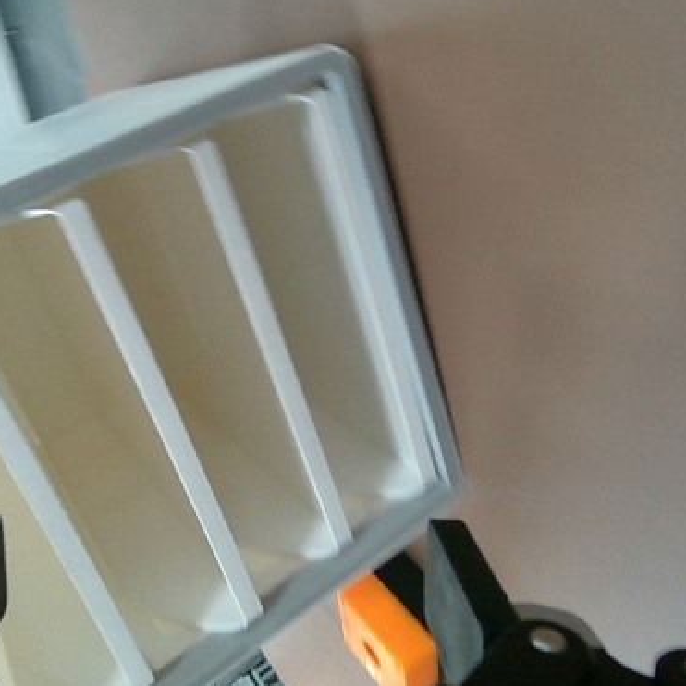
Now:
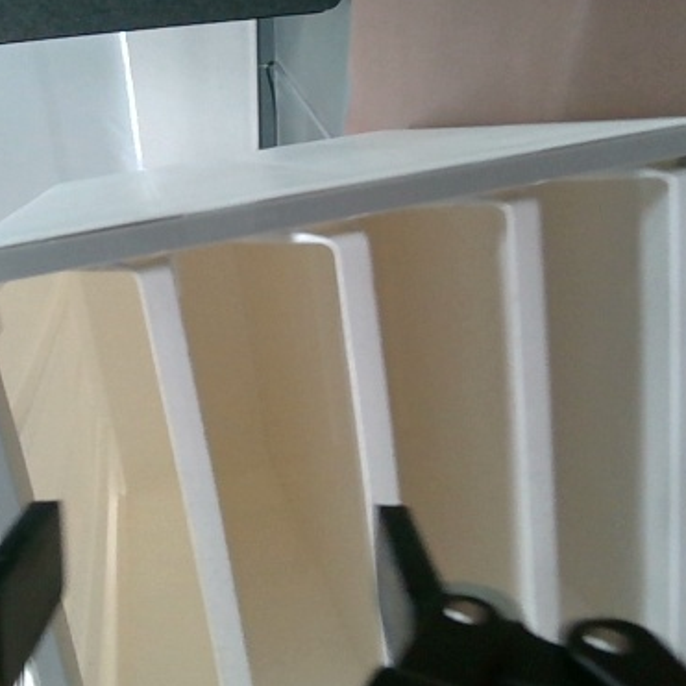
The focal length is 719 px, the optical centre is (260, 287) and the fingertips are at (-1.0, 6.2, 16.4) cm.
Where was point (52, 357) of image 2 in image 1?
out of view
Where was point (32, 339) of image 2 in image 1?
out of view
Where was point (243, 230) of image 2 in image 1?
out of view
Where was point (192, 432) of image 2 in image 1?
out of view
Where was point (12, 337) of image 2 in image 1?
out of view
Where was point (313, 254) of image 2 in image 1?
[48, 224]
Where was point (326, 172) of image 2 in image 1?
[43, 152]
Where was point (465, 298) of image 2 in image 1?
[187, 228]
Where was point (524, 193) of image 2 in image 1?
[200, 135]
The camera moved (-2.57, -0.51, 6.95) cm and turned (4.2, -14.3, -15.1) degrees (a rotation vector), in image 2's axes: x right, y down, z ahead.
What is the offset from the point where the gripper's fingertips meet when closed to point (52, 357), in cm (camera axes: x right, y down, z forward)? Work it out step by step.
In image 1: out of view, so can't triangulate
Depth ≈ 37.0 cm
Right of the camera = (x - centre x) × depth / focal length = (52 - 260) × 37.0 / 719 = -10.7 cm
Down from the camera = (y - centre y) × depth / focal length = (357 - 287) × 37.0 / 719 = 3.6 cm
Offset = (right, down, depth) - fingertips = (-10.7, 3.6, 37.0) - (-1.0, 6.2, 16.4) = (-9.7, -2.6, 20.6) cm
Is that point where the fingertips would close? no
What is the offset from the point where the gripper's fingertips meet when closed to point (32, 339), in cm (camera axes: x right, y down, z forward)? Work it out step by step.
In image 1: out of view, so can't triangulate
Depth ≈ 31.6 cm
Right of the camera = (x - centre x) × depth / focal length = (32 - 260) × 31.6 / 719 = -10.0 cm
Down from the camera = (y - centre y) × depth / focal length = (339 - 287) × 31.6 / 719 = 2.3 cm
Offset = (right, down, depth) - fingertips = (-10.0, 2.3, 31.6) - (-1.0, 6.2, 16.4) = (-9.0, -3.9, 15.2) cm
Is that point where the fingertips would close? no
